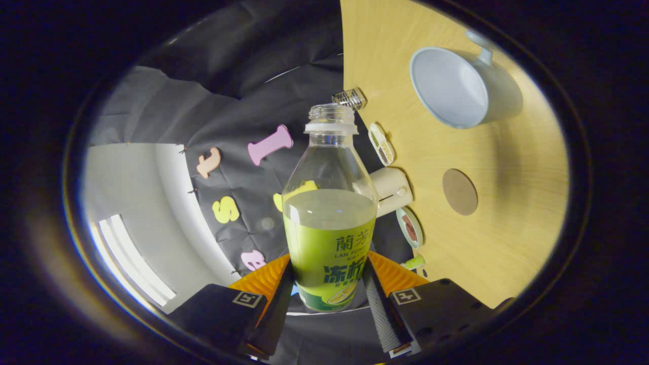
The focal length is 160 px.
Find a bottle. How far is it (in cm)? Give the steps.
Position in the image: (330, 196)
Edge pixels: (282, 198), (375, 217)
Apparent span = sqrt((375 - 282)^2 + (217 - 198)^2) = 95 px
Actual span: about 5.1 cm
Depth = focal length * actual span / apparent span = 160 * 5.1 / 95 = 8.6 cm
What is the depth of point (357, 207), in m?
0.080
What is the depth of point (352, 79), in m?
0.547
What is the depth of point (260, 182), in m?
0.901
